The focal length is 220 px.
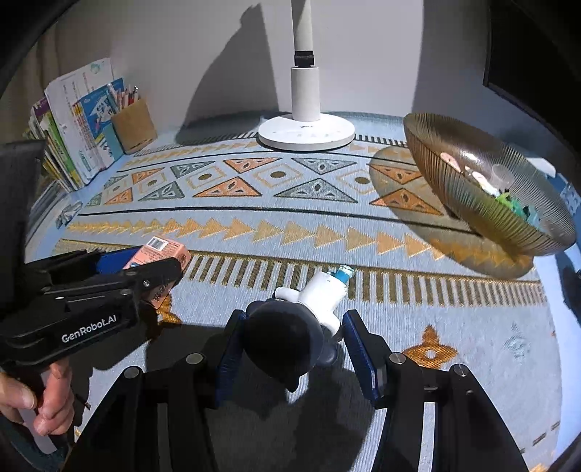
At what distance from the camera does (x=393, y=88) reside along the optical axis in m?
0.299

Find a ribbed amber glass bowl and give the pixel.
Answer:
(490, 203)

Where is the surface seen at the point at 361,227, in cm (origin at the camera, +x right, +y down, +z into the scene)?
(6.2, -2.6, 19.2)

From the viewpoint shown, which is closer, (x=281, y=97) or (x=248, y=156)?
(x=248, y=156)

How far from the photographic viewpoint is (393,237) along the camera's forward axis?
183 mm

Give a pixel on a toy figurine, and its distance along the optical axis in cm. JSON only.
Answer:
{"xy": [322, 294], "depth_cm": 11.4}

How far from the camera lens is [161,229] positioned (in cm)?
20.9

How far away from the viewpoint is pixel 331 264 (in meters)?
0.170

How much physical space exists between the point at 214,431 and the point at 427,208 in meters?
0.272

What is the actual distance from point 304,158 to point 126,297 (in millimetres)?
259

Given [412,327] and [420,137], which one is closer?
[412,327]

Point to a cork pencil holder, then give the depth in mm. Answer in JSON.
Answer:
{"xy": [134, 125], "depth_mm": 351}

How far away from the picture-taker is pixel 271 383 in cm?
11.9

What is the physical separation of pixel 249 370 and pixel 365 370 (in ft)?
0.260

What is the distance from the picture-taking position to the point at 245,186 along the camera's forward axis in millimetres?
242

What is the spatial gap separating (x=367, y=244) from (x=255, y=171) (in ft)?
0.547

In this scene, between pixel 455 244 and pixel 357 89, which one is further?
pixel 357 89

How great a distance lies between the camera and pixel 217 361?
0.072 metres

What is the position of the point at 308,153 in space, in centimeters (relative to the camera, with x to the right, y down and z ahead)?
(2.2, -14.3, 28.4)

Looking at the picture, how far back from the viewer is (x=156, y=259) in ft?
0.515
